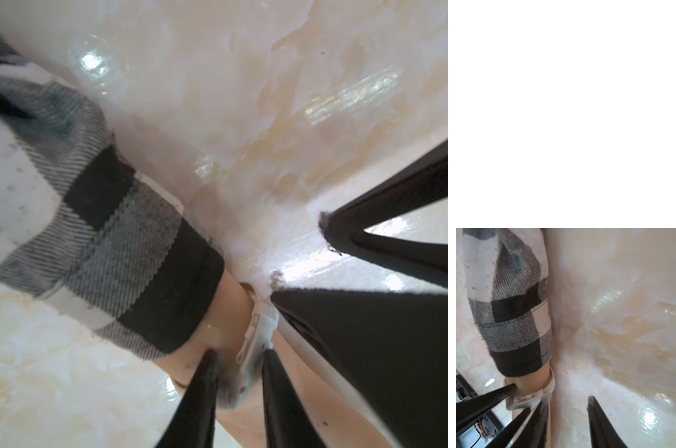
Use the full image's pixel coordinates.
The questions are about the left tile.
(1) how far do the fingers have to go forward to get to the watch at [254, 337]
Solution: About 9 mm.
